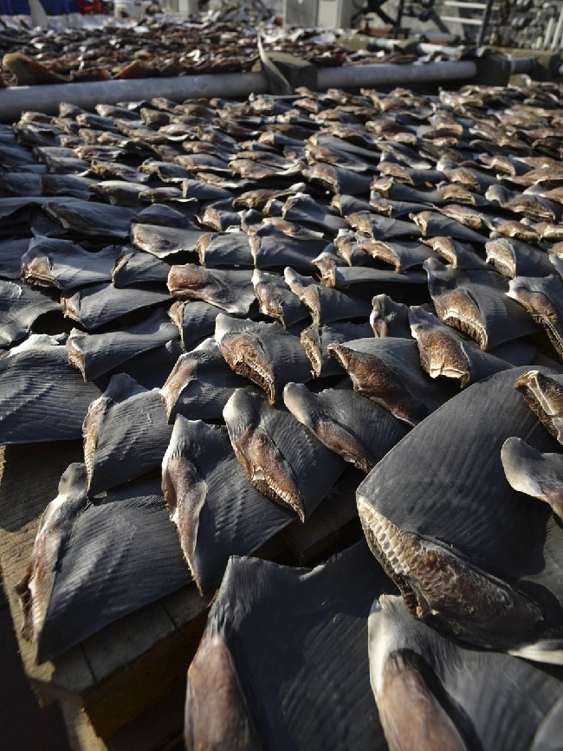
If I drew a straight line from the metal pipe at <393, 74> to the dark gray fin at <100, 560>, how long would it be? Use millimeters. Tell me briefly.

Looks like 3755 mm.

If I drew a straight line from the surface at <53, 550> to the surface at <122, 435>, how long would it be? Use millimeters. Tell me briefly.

Looks like 192 mm.

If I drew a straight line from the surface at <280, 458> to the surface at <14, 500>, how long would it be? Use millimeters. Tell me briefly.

Looks like 378 mm.

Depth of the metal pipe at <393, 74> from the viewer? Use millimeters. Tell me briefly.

That's 3819 mm.

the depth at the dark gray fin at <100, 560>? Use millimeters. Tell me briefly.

I'd estimate 758 mm.

